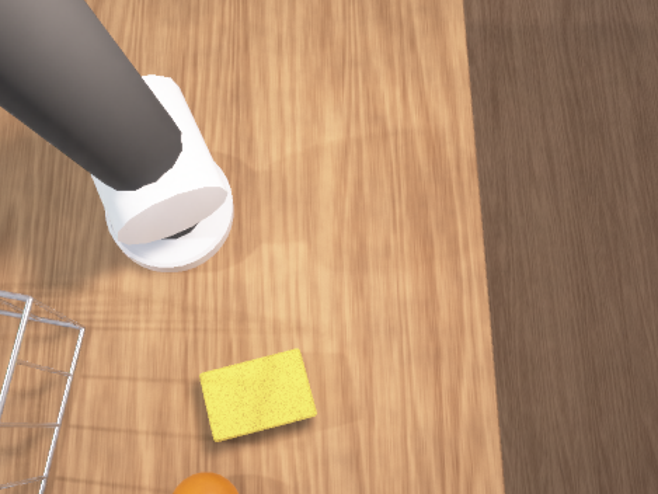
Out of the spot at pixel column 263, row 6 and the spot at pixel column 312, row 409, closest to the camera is the spot at pixel column 312, row 409.
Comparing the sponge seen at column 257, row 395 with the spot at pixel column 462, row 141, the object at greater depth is the spot at pixel column 462, row 141.
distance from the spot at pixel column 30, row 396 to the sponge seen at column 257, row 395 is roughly twenty-five centimetres
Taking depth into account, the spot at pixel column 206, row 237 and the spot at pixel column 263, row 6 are thirty-two centimetres apart.
